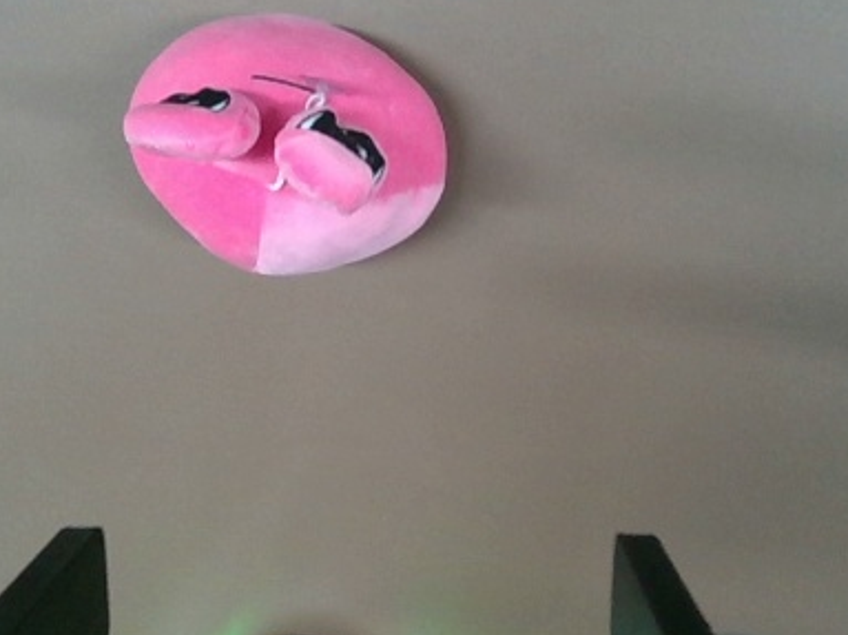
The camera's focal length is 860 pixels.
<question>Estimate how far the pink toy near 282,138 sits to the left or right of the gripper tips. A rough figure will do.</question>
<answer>Left 5 centimeters.</answer>
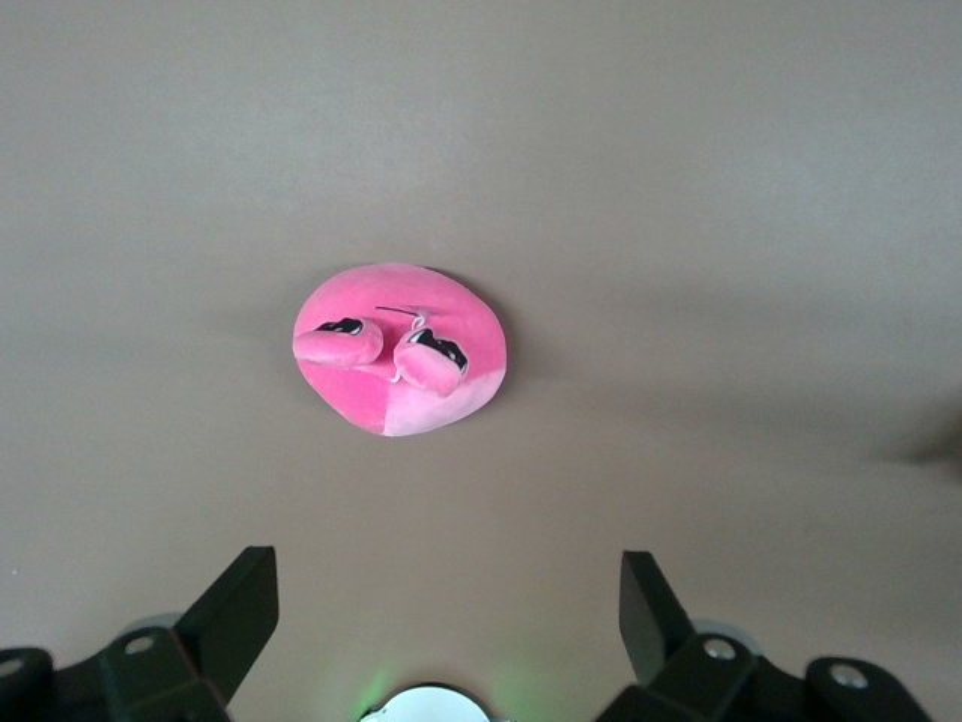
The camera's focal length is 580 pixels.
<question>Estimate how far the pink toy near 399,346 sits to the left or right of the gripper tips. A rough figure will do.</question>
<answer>Left 5 centimeters.</answer>
